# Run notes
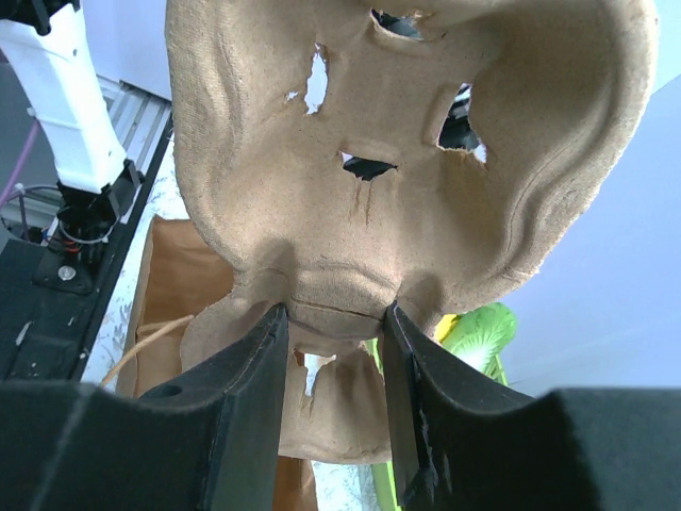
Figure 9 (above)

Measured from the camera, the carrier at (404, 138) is 131 mm away.
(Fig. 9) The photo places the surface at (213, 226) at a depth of 115 mm.
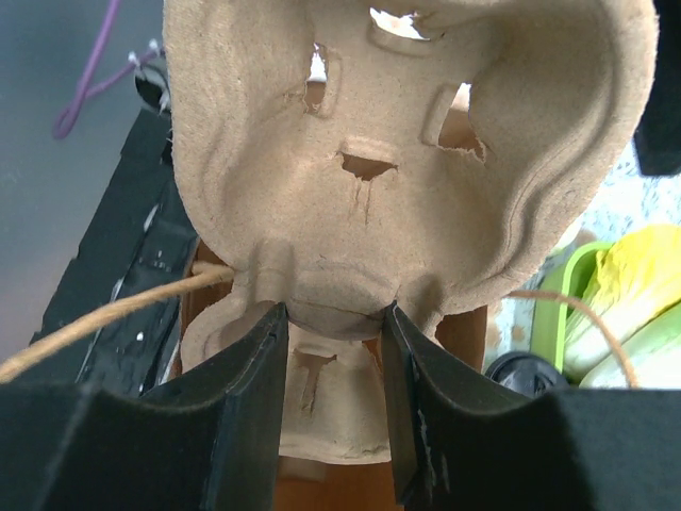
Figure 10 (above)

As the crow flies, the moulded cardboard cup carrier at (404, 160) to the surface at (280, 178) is 40 mm.
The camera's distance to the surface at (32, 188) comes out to 441 mm.
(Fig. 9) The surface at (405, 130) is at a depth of 129 mm.
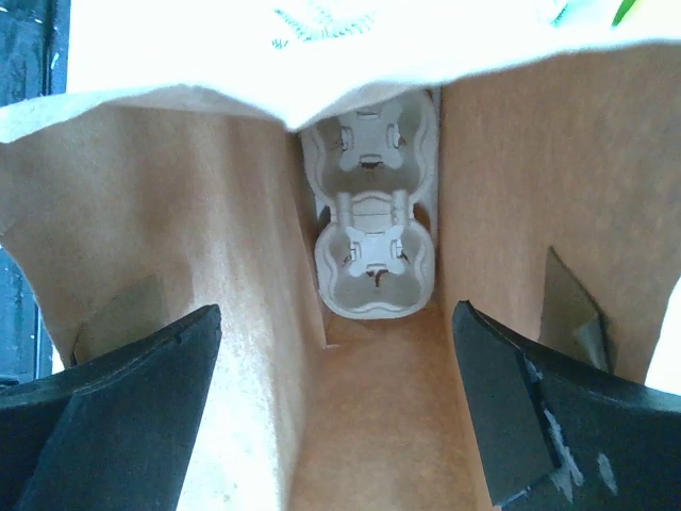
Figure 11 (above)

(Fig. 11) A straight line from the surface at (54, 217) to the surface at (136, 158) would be 35 mm long.
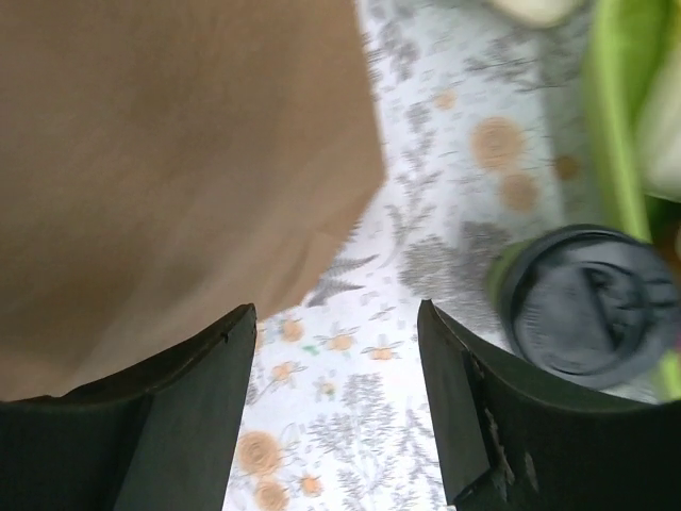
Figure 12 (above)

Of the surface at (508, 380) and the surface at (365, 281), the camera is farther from the surface at (365, 281).
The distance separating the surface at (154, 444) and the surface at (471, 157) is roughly 307 mm.
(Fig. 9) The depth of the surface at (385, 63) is 115 mm.
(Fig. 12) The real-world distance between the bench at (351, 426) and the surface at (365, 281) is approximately 125 mm.
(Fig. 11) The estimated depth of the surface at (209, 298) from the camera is 163 mm.
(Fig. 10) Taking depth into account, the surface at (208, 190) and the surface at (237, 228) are 17 mm apart.
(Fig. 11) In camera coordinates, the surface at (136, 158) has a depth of 121 mm.
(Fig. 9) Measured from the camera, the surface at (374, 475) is 625 mm away.
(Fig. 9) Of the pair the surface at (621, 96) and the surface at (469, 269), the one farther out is the surface at (469, 269).
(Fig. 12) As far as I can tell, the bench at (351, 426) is 355 mm from the camera.
